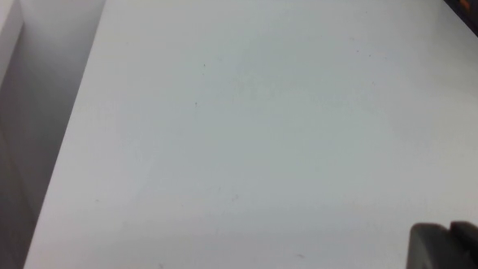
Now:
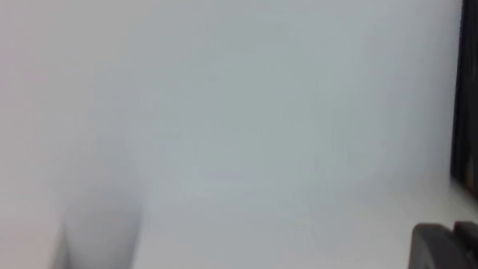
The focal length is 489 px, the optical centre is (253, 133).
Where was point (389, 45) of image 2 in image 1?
out of view
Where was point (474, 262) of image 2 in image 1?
on the gripper
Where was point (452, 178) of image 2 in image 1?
[446, 4]
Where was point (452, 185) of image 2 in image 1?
[445, 11]
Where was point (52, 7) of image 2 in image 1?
out of view
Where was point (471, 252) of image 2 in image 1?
on the gripper
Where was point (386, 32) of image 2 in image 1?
out of view
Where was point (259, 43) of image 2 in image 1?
out of view
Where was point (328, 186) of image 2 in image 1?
[314, 0]
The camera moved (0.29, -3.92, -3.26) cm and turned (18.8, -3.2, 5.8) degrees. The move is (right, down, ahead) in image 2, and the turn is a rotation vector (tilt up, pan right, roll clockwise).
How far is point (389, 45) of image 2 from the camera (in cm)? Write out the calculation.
Match in image 1: out of view, so can't triangulate
Estimated depth ≈ 57.7 cm
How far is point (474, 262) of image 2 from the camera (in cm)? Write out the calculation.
Match in image 1: it moves with the camera, so can't triangulate
Estimated depth ≈ 8.9 cm
